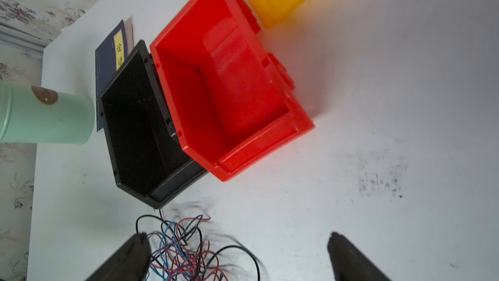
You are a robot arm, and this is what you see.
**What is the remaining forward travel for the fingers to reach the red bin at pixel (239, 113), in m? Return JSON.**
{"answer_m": 0.195}

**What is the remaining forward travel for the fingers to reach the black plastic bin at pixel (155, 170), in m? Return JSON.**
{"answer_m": 0.201}

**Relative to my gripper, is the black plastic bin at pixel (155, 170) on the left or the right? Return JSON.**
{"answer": "left"}

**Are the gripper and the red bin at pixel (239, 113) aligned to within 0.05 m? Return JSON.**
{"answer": true}

